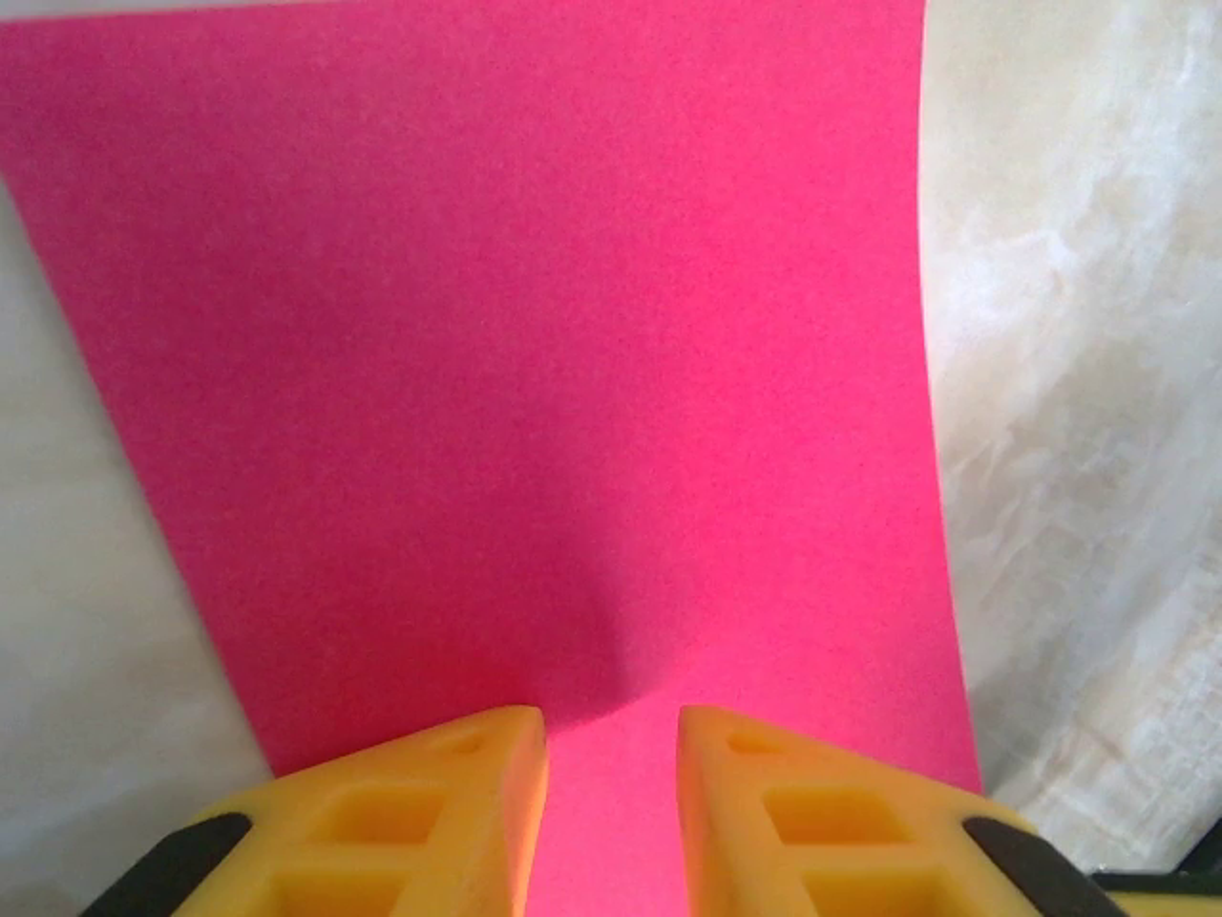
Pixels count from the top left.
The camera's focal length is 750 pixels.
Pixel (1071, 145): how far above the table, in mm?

0 millimetres.

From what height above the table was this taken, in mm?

66 millimetres.

